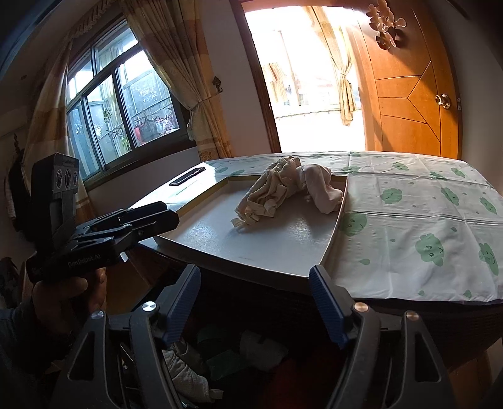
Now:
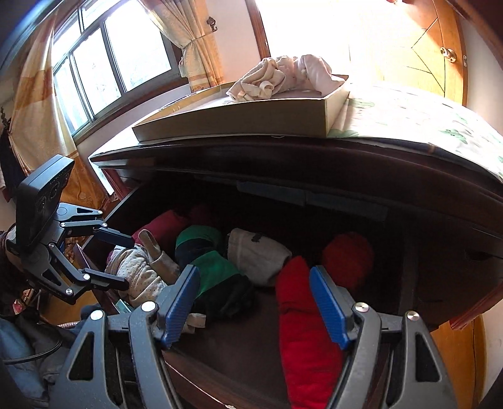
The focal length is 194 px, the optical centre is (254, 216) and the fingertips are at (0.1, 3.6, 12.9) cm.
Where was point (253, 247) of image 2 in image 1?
[258, 348]
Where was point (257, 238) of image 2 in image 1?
[262, 340]
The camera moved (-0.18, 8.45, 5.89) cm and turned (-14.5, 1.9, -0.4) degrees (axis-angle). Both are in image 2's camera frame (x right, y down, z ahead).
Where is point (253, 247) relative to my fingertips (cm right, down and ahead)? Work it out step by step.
Same point in image 1: (258, 348)
Lens distortion: too large to triangulate
Estimated depth ≈ 19.5 cm
Right of the camera = (x − centre x) × depth ÷ focal length = (253 − 254) × 19.5 ÷ 194 = -0.1 cm
Down from the camera = (y − centre y) × depth ÷ focal length = (247 − 216) × 19.5 ÷ 194 = 3.1 cm
Offset = (right, down, depth) − fingertips = (-0.1, 3.1, 19.5) − (0.1, 3.6, 12.9) = (-0.2, -0.5, 6.6) cm
Would the fingertips close on that exact spot? no
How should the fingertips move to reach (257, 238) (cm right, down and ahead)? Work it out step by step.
Same point in image 1: (262, 340)
Lens distortion: too large to triangulate
Estimated depth ≈ 19.9 cm
Right of the camera = (x − centre x) × depth ÷ focal length = (257 − 254) × 19.9 ÷ 194 = 0.3 cm
Down from the camera = (y − centre y) × depth ÷ focal length = (238 − 216) × 19.9 ÷ 194 = 2.3 cm
Offset = (right, down, depth) − fingertips = (0.3, 2.3, 19.9) − (0.1, 3.6, 12.9) = (0.2, -1.3, 7.0) cm
Would the fingertips close on that exact spot? no
